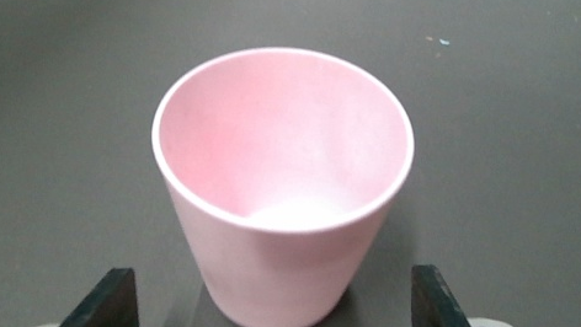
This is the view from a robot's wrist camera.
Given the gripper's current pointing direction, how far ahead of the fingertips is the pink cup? Estimated 2.9 cm.
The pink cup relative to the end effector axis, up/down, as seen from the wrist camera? I'd say 5.0 cm up.
